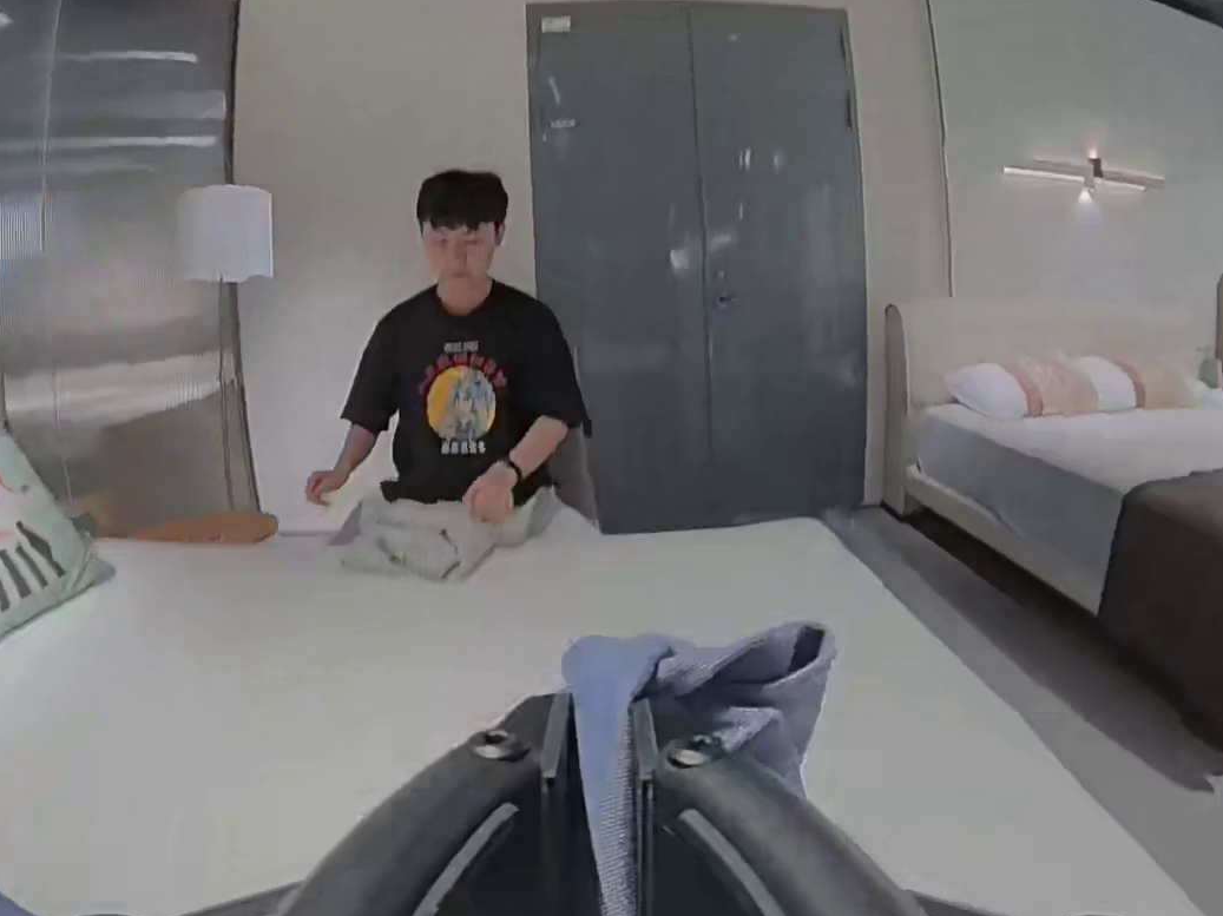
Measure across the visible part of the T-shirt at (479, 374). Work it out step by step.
Actual size ≈ 50.2 cm
Opposite edges: (375, 430), (560, 331)
Size in pixels = √((560 − 375)² + (430 − 331)²) = 210 px
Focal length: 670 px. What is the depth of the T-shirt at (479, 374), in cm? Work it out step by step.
Depth = focal length × actual size / size in pixels = 670 × 50.2 / 210 = 160.2 cm
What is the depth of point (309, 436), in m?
2.760
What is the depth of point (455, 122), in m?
2.640
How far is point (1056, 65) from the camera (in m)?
2.656
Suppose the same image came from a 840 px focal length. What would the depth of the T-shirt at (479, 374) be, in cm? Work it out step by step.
Depth = focal length × actual size / size in pixels = 840 × 50.2 / 210 = 200.8 cm
